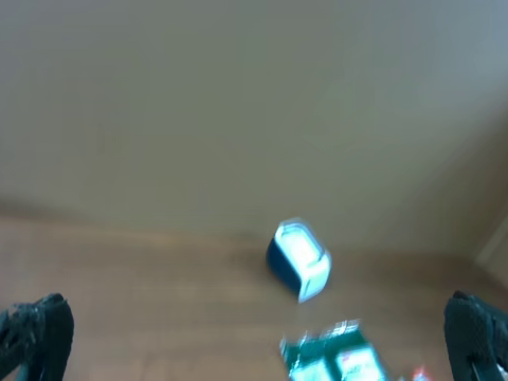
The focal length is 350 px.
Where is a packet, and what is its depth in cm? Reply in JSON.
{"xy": [334, 356], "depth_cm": 51.0}
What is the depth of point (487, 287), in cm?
89.6
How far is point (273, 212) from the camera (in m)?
0.739
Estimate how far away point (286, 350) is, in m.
0.524
